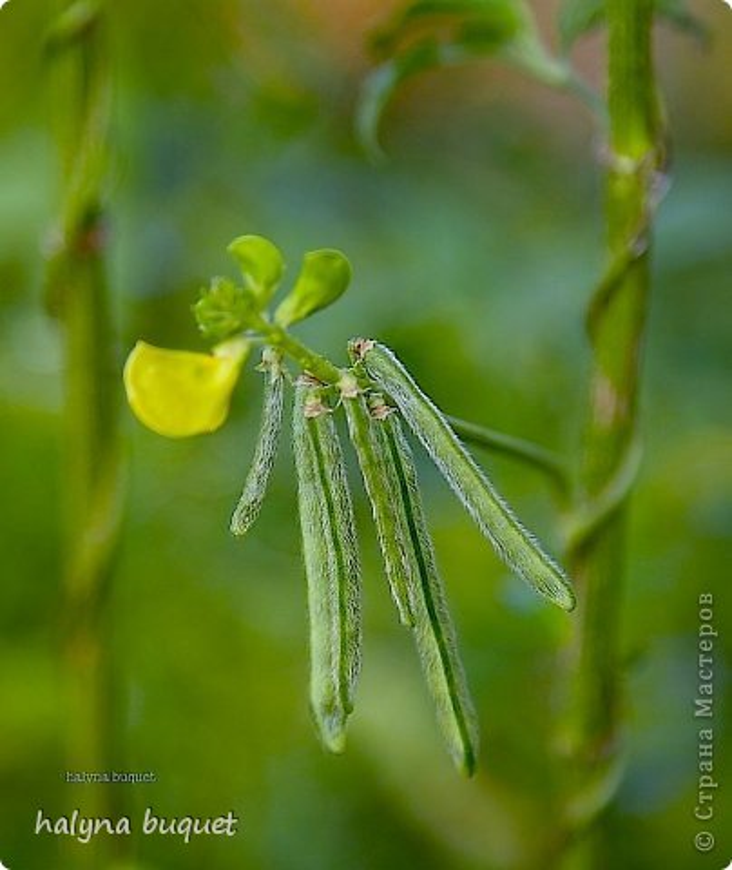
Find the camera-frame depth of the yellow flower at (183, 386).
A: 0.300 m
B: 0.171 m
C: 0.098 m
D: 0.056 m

A

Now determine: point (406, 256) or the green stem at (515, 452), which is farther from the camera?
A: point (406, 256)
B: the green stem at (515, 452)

A

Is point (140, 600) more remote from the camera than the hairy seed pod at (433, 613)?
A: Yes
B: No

A

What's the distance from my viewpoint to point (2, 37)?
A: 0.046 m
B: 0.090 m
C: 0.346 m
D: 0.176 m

C

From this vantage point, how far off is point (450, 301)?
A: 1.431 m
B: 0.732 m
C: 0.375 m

C

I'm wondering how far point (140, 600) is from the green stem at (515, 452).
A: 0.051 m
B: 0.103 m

B

